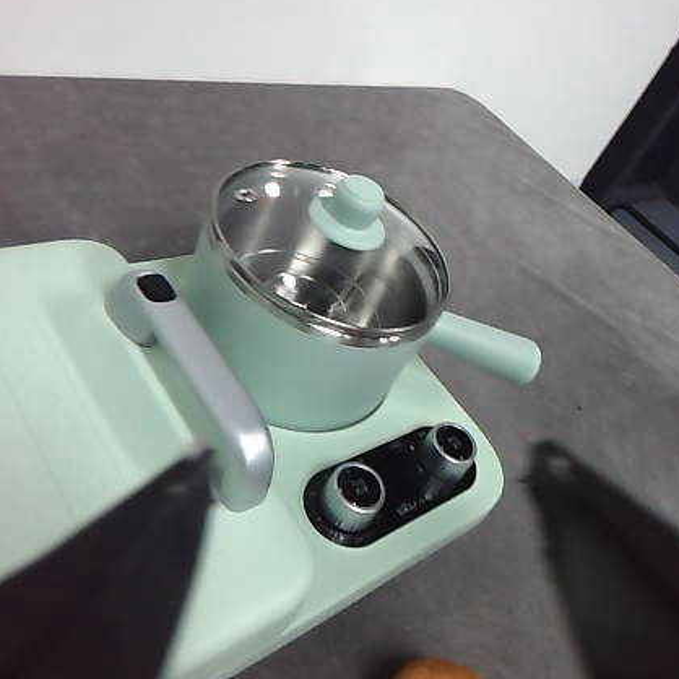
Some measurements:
**Question:** tcp to the knob @ 353,491 along the approach axis, how far
**Answer:** 0.237 m.

**Question:** tcp to the lid @ 309,236 along the approach axis, how far
**Answer:** 0.313 m.

**Question:** So if I just push forward from here, do I pass within 0.05 m of the lid @ 309,236?
**Answer:** Nope.

**Question:** Based on the wrist camera, what up or down move of the end effector aligns it with the knob @ 353,491?
**Answer:** Down: 0.176 m.

**Question:** Would the gripper have to move left or right to meet the knob @ 353,491?
**Answer:** Left.

